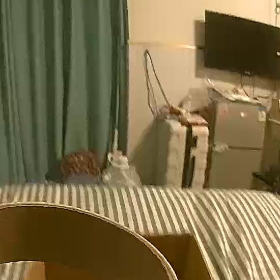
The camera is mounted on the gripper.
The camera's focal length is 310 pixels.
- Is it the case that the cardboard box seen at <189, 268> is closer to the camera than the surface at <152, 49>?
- Yes.
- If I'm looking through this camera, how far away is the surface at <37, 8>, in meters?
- 2.196 m.
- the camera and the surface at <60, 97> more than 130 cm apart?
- Yes.
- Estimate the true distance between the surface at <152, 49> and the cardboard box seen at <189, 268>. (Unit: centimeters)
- 210.3 cm.
